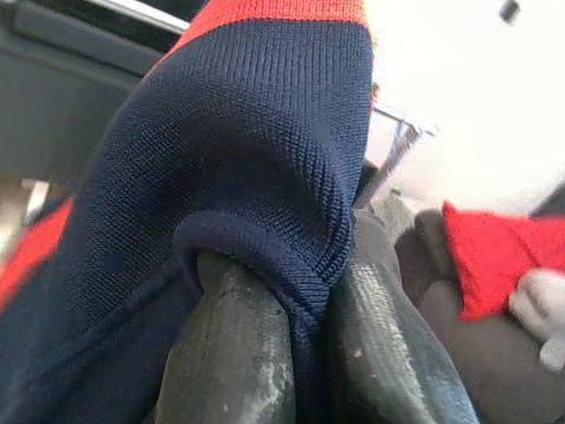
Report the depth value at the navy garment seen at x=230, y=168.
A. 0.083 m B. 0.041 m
A

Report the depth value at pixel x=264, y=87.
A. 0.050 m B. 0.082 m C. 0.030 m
B

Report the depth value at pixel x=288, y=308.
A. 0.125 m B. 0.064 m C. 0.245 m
B

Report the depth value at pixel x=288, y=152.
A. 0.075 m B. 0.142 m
A

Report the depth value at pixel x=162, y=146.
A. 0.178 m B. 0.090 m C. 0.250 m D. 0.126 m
B

